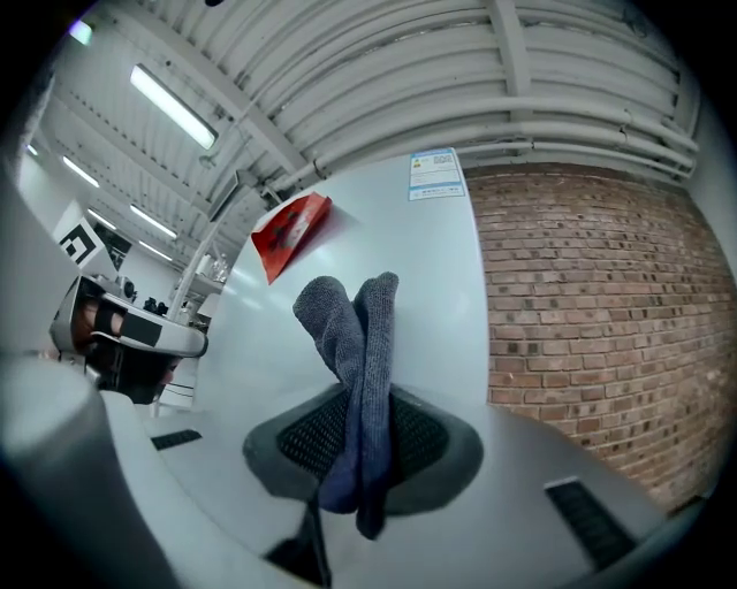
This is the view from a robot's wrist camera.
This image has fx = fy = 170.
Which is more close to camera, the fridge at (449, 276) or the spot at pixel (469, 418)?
The spot at pixel (469, 418).
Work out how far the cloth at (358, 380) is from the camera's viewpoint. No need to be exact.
Approx. 9cm.
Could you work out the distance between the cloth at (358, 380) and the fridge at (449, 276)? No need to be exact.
Approx. 10cm.
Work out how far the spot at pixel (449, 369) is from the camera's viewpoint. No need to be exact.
Approx. 11cm.
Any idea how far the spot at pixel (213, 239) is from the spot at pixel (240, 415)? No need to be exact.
Approx. 122cm.
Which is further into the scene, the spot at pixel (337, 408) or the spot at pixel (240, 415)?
The spot at pixel (240, 415).
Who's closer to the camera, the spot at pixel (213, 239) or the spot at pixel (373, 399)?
The spot at pixel (373, 399).
